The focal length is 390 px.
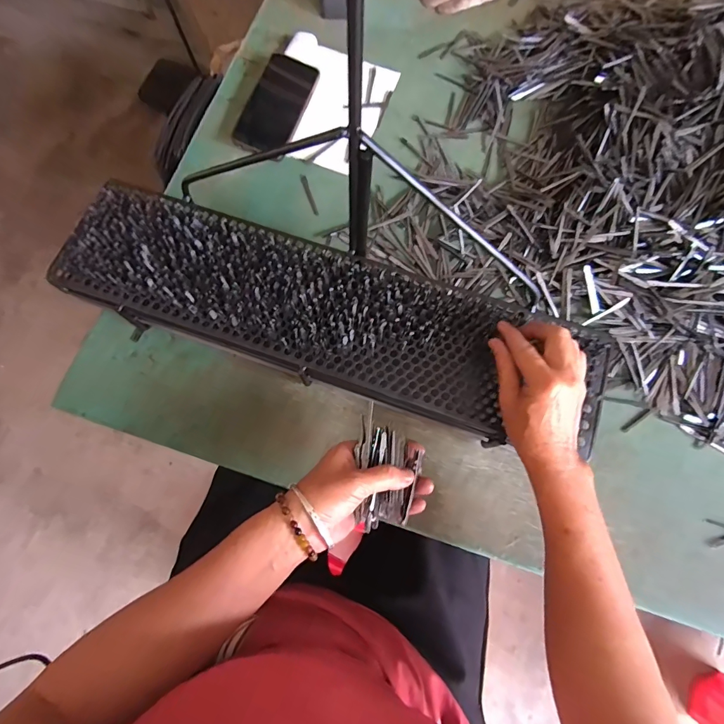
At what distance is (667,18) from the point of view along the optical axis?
0.593 m

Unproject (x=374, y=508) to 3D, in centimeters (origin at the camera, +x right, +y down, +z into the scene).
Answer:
(1.1, 12.8, 34.6)

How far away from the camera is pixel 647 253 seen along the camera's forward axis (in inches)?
18.90

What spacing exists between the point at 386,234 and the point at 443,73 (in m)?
0.301

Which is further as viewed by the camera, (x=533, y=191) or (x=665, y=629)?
(x=665, y=629)

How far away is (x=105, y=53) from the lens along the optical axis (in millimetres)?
1285

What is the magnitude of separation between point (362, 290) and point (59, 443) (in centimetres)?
105.2

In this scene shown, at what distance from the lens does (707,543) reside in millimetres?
441

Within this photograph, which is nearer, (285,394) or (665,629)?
(285,394)

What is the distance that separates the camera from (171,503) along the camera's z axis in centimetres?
105.5

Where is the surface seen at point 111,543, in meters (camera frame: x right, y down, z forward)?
(-0.649, 0.469, 1.020)

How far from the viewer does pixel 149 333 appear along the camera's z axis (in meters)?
0.491

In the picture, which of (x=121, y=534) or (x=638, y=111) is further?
(x=121, y=534)

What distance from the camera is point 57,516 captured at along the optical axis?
1034 millimetres

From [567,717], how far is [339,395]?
34.6cm

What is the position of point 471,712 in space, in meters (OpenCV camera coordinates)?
(0.112, 0.360, 0.404)

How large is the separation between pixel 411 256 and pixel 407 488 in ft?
0.995

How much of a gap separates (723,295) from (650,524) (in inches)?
11.12

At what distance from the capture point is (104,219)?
0.441 metres

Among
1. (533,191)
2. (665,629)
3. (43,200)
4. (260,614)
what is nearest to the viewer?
(260,614)

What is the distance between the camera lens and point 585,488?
1.095ft

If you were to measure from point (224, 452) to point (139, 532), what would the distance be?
78.1cm

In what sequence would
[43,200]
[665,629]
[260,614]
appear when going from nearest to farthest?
[260,614]
[665,629]
[43,200]
